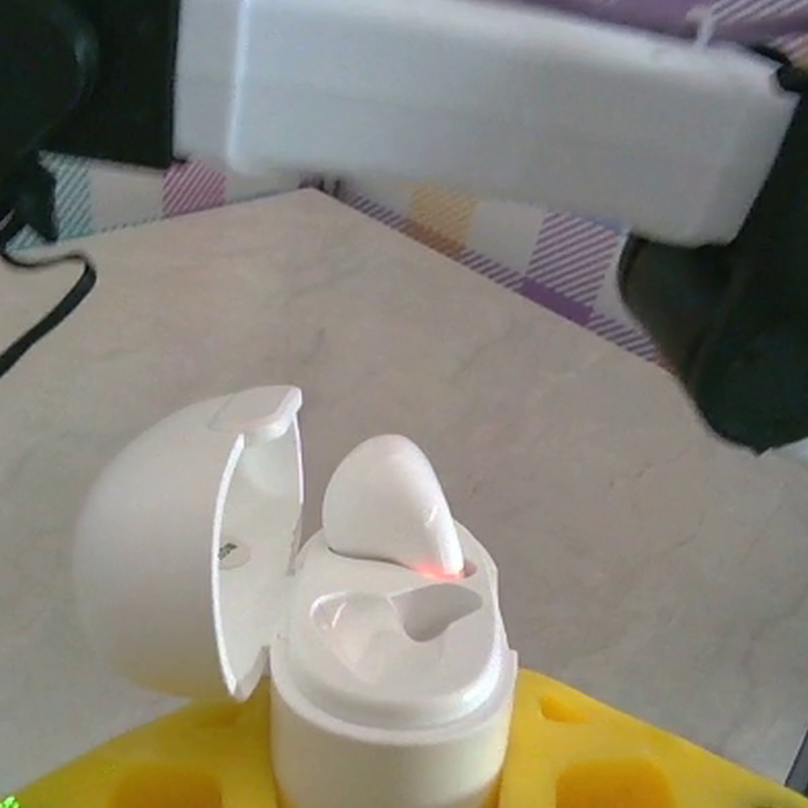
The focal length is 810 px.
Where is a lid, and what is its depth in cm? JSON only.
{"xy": [189, 526], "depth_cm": 6.6}
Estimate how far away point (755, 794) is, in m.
0.063
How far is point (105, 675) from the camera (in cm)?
39.3
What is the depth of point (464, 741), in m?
0.060
